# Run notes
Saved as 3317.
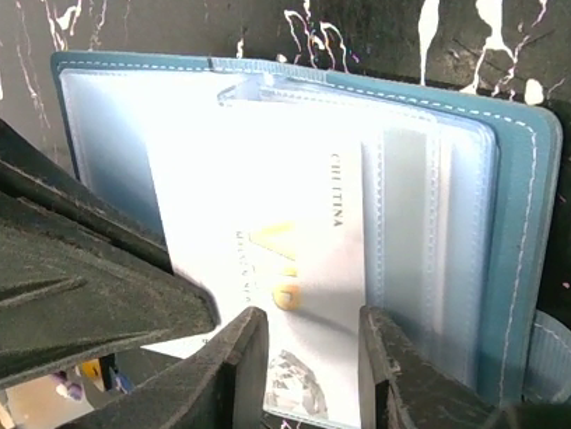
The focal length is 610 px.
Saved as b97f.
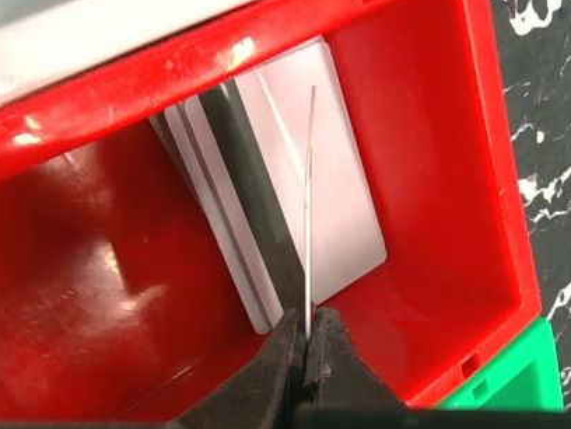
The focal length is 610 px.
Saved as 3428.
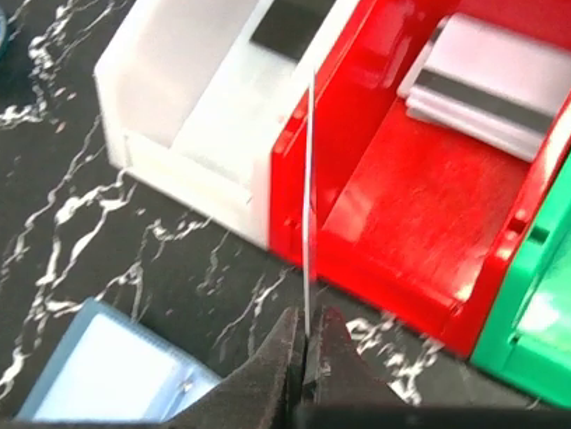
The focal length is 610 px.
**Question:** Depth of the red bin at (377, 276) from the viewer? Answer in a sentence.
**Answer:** Relative to the camera, the red bin at (377, 276) sits at a depth of 294 millimetres.

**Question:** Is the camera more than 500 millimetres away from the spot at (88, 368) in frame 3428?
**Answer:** nope

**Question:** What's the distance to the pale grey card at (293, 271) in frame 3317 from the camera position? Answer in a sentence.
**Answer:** Looking through the camera, the pale grey card at (293, 271) in frame 3317 is about 155 millimetres away.

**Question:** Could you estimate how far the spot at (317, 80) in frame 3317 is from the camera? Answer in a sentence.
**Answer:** The spot at (317, 80) in frame 3317 is at a depth of 148 millimetres.

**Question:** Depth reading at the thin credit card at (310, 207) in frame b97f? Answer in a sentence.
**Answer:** As far as I can tell, the thin credit card at (310, 207) in frame b97f is 205 millimetres from the camera.

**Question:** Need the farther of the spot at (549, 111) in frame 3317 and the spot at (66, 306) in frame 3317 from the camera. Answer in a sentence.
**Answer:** Out of the spot at (549, 111) in frame 3317 and the spot at (66, 306) in frame 3317, the one further from the camera is the spot at (66, 306) in frame 3317.

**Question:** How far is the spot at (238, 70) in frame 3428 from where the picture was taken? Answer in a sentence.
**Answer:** The z-distance from the camera to the spot at (238, 70) in frame 3428 is 405 millimetres.

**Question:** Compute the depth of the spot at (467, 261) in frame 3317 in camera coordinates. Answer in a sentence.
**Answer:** The spot at (467, 261) in frame 3317 is at a depth of 122 millimetres.

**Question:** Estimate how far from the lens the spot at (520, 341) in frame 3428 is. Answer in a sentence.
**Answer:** As far as I can tell, the spot at (520, 341) in frame 3428 is 256 millimetres from the camera.

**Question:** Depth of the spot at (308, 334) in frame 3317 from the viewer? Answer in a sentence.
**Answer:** The range from the camera to the spot at (308, 334) in frame 3317 is 161 millimetres.

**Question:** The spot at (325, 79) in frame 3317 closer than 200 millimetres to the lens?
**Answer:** yep

